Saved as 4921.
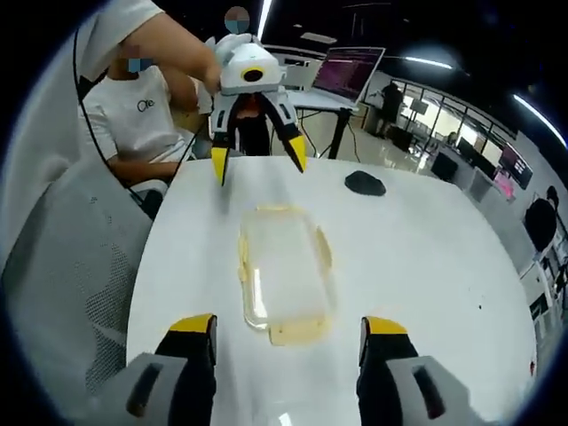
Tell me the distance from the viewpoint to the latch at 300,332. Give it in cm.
~18.0 cm

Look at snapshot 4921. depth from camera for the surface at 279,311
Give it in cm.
~19.5 cm

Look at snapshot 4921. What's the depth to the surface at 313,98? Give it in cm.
~51.7 cm

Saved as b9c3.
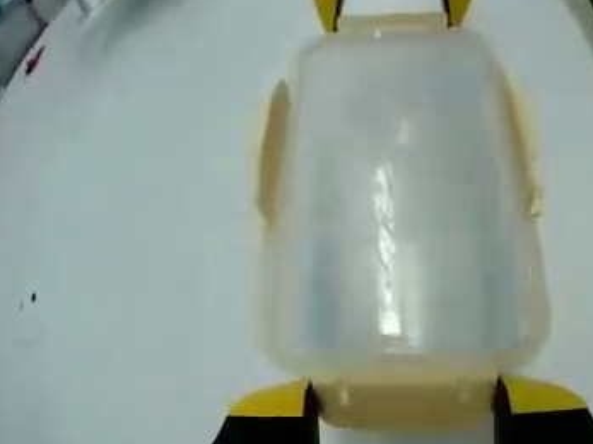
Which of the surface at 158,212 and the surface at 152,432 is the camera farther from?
The surface at 158,212

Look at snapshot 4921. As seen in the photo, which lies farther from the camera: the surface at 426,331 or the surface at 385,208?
The surface at 385,208

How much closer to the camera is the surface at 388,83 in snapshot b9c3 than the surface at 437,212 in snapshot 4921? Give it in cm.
18.5 cm

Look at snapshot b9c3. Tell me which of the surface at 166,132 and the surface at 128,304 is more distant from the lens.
The surface at 166,132

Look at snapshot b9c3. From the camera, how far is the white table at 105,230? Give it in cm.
~31.5 cm

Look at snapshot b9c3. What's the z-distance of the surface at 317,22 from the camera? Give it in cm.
~33.8 cm

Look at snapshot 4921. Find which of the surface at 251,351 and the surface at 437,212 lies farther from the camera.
The surface at 437,212

